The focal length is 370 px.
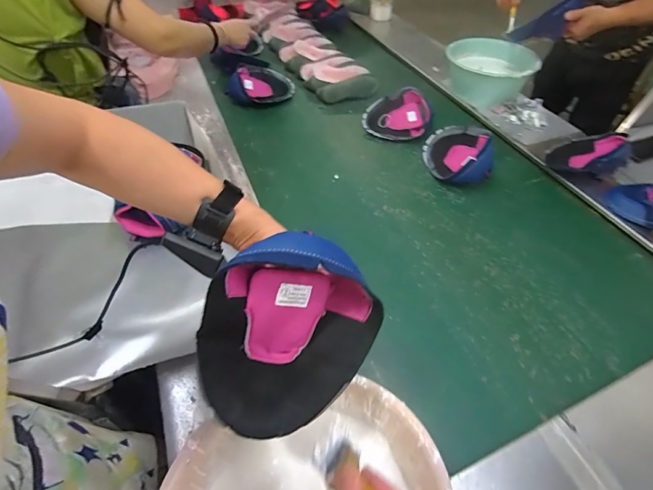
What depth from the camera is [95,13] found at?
94.0cm

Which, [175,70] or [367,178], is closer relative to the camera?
[367,178]

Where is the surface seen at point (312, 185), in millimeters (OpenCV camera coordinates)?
(-35, -169, 1064)

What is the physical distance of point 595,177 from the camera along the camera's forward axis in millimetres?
951

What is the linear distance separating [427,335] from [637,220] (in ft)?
2.143

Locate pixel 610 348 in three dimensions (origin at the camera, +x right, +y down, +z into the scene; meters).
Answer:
(0.521, 0.191, 0.635)

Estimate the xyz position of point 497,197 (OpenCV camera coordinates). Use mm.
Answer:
(467, -129, 972)

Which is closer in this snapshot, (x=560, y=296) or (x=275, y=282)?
(x=275, y=282)

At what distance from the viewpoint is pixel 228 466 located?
48.8 centimetres

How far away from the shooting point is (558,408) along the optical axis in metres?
0.578

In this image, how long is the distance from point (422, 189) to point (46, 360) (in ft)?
2.793

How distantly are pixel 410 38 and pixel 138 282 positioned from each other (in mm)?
1610

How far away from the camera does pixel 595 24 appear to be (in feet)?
3.622

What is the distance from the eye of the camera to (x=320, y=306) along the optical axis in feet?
1.301

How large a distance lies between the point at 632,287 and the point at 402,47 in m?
1.404

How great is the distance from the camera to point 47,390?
0.545 meters

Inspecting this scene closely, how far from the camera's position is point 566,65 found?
159.6 cm

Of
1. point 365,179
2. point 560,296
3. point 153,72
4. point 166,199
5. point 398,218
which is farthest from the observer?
point 153,72

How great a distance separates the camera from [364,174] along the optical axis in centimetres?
105.8

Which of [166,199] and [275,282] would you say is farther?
[166,199]

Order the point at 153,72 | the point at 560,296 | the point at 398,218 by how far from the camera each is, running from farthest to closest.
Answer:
1. the point at 153,72
2. the point at 398,218
3. the point at 560,296

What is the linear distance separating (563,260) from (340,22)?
67.89 inches

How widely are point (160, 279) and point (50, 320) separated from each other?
181 mm
